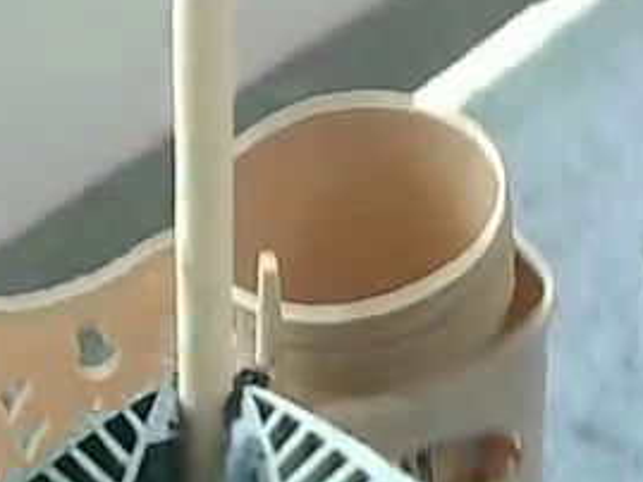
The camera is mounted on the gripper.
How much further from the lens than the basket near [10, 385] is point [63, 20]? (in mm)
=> Just about 258 mm.
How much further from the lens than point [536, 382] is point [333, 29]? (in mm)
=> Just about 416 mm.
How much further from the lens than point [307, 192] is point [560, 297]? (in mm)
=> Just about 201 mm.
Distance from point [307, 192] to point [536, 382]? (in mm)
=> approx 74 mm
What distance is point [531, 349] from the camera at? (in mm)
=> I'd estimate 250 mm.
